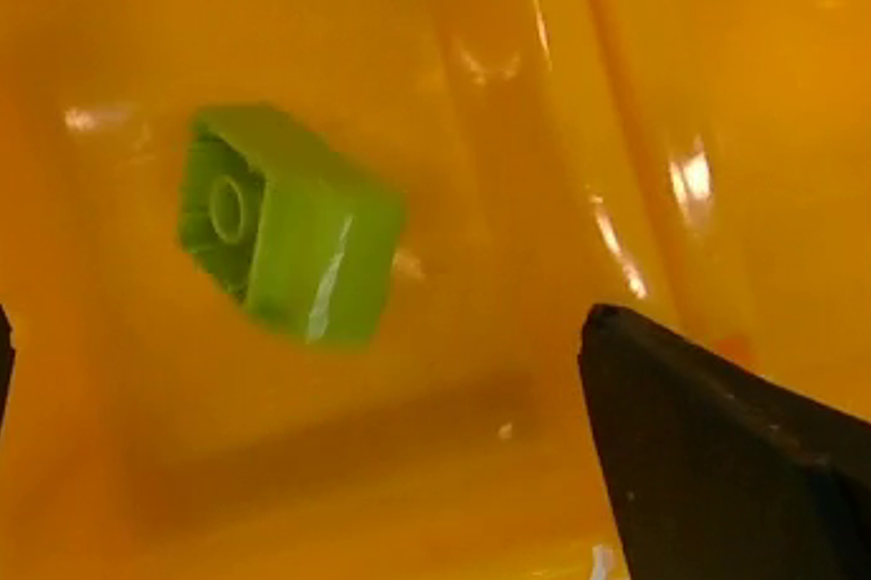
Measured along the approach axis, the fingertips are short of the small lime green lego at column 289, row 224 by 1.6 inches.
